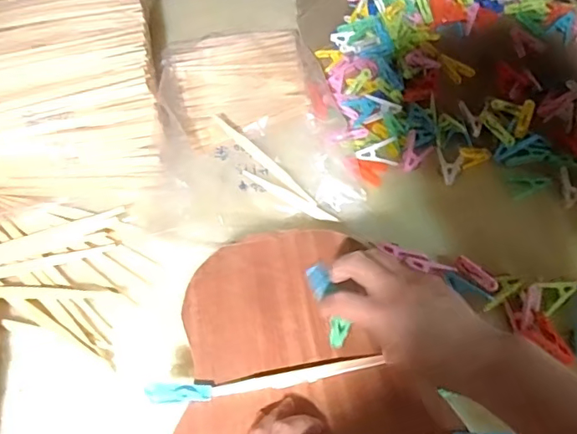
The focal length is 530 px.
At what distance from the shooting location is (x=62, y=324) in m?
0.551

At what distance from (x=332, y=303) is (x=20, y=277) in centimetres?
36.4

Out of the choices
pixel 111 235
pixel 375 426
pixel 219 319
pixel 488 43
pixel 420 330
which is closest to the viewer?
pixel 420 330

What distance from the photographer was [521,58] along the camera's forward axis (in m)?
0.789

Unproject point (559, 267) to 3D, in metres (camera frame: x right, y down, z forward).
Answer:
(0.293, 0.054, 0.585)

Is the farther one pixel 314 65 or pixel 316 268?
pixel 314 65

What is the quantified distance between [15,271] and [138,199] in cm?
15.5

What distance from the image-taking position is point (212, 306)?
1.666 ft

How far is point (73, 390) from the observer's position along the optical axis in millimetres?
524

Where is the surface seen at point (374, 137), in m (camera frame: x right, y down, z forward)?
(0.109, -0.102, 0.681)

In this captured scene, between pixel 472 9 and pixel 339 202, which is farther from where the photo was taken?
pixel 472 9

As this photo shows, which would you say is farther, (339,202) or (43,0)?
(43,0)

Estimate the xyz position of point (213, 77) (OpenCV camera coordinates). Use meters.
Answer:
(-0.100, -0.187, 0.705)

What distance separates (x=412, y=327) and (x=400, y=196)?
27.1cm

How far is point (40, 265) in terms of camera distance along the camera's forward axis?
0.587 m

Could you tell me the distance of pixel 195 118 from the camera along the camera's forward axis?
0.701 meters

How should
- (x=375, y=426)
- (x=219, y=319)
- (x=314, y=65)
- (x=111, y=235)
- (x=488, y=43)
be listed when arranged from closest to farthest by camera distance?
(x=375, y=426) → (x=219, y=319) → (x=111, y=235) → (x=314, y=65) → (x=488, y=43)

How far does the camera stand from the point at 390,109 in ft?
2.273

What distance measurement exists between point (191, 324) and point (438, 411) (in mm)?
230

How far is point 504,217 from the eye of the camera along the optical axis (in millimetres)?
627

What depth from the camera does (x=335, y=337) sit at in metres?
0.458

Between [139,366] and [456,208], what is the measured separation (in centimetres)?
39.9

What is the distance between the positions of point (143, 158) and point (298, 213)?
20.4cm
